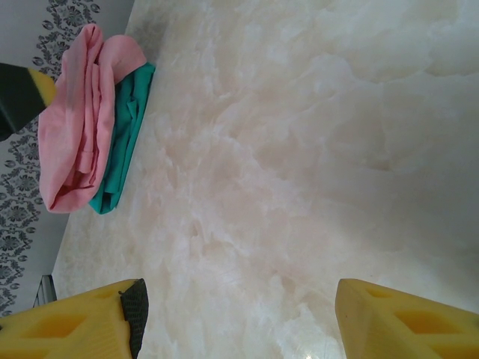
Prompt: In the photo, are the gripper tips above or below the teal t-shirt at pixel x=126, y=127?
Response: below

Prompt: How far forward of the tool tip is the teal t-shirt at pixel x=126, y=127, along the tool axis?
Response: 0.267 m

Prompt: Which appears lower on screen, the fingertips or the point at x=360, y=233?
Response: the fingertips

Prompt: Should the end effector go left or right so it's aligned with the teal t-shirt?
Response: left

